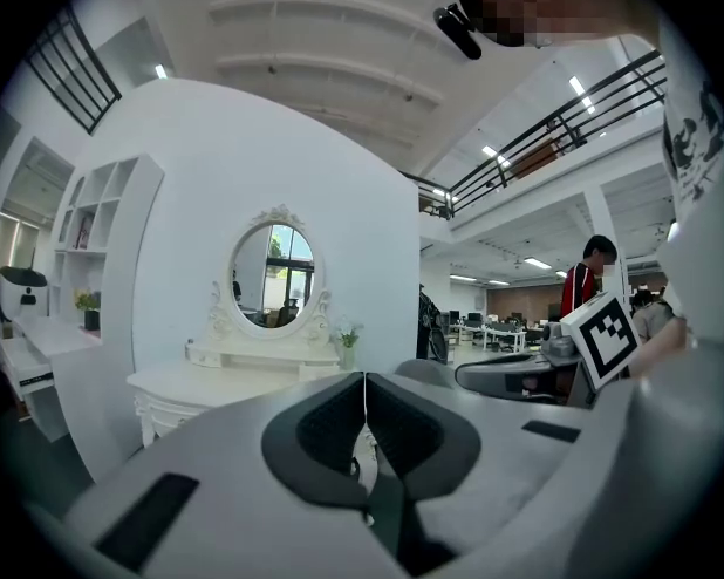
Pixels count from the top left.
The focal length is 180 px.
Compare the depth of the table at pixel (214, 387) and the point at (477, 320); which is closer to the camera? The table at pixel (214, 387)
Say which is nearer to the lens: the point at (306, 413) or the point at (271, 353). The point at (306, 413)
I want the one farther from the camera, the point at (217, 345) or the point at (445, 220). The point at (445, 220)
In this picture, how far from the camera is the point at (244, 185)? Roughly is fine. 84 centimeters
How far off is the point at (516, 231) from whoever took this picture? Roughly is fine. 246 centimeters
